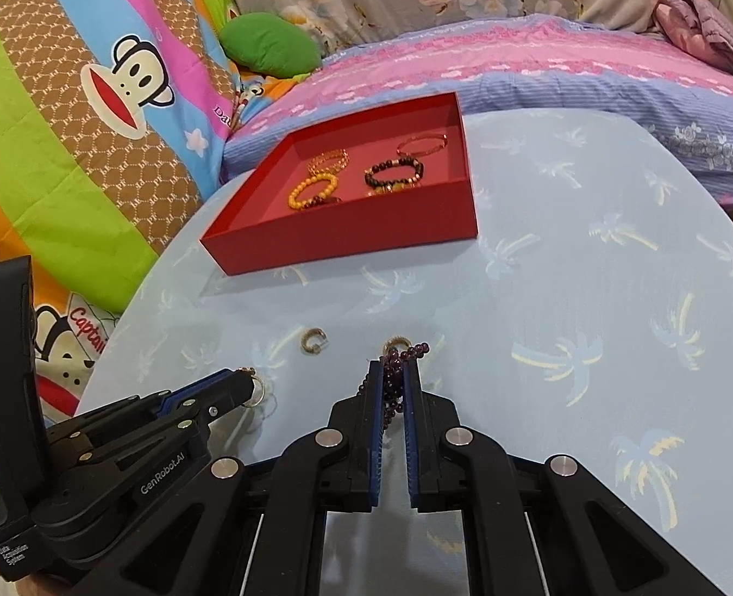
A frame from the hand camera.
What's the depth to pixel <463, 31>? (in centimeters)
79.2 cm
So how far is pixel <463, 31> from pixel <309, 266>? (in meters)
1.027 m
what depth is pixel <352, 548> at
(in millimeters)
130 mm
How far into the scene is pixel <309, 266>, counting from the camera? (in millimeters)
280 mm
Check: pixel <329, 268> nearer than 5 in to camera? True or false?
False
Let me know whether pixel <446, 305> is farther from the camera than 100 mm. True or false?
True
